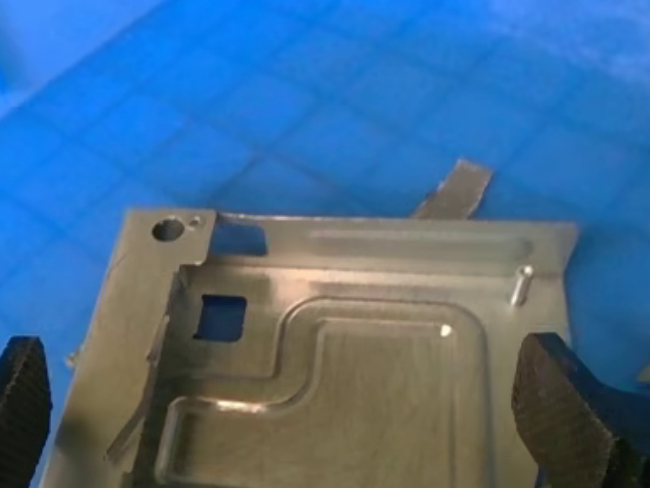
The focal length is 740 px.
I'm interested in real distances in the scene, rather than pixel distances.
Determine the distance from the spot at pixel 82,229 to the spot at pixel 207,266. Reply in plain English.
Somewhere around 6.2 centimeters.

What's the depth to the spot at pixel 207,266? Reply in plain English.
Maybe 22.7 centimeters.

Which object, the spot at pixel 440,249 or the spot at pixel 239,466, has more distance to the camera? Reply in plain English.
It's the spot at pixel 440,249.

